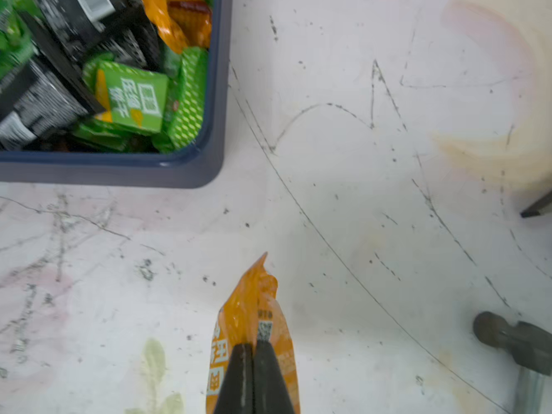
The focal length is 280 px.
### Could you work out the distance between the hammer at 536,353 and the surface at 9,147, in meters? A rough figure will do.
Somewhere around 0.32 m.

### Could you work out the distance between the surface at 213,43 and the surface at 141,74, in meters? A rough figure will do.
Somewhere around 0.04 m.

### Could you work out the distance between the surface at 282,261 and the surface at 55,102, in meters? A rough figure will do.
Somewhere around 0.15 m.

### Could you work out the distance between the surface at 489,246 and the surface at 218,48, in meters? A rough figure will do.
Somewhere around 0.20 m.

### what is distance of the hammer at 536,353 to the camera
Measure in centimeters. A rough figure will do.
The depth is 17 cm.

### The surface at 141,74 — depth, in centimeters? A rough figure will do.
Close to 15 cm.

